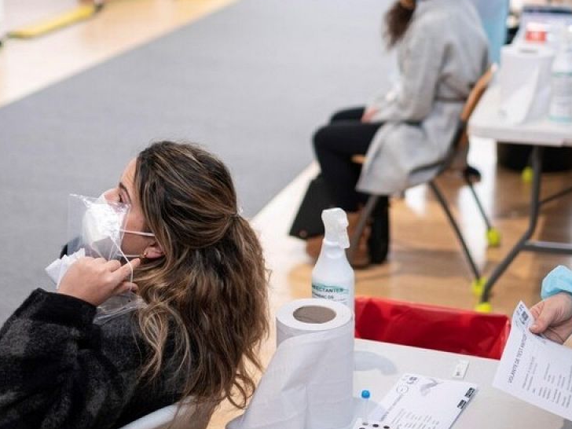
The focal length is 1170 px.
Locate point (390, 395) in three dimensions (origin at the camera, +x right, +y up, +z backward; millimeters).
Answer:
(198, -344, -2259)

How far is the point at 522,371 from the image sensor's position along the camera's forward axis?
1.97m

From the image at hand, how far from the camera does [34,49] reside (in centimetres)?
807

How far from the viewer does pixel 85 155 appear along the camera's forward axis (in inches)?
229

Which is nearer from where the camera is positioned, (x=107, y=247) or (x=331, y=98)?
(x=107, y=247)

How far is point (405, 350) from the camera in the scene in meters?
2.49

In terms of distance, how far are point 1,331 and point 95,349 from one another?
0.16 meters

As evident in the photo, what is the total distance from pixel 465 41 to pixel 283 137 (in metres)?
1.95

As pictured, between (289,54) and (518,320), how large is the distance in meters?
6.23

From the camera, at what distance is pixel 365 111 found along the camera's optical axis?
4936mm

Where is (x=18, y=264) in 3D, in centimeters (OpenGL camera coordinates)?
(-104, -19, -455)

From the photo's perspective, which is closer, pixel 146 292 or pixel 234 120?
pixel 146 292

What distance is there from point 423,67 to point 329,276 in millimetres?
2176

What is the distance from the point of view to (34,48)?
318 inches

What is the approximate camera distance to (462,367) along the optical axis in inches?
94.5

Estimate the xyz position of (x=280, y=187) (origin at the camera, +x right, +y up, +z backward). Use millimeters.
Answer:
(-28, 127, -5500)

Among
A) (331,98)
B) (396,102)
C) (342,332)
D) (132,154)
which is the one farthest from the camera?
(331,98)

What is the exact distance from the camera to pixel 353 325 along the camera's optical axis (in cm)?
233

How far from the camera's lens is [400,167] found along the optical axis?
4.30 m

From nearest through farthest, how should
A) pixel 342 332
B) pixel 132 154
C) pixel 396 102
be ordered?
pixel 342 332 < pixel 396 102 < pixel 132 154

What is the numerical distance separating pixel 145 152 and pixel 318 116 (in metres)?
4.54

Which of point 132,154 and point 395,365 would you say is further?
point 132,154

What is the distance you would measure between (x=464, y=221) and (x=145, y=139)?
185 cm
